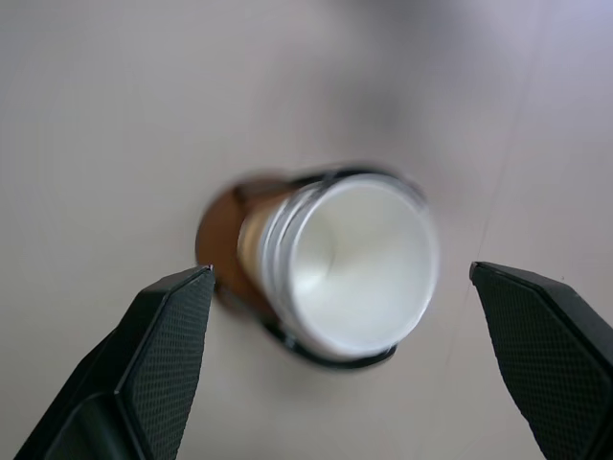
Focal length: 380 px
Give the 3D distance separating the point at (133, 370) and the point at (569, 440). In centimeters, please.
8 cm
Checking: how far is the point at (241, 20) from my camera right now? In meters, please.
0.26 m
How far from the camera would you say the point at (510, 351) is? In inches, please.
3 in
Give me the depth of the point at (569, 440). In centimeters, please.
7 cm
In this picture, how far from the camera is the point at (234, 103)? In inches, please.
10 in
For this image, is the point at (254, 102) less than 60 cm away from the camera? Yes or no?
yes
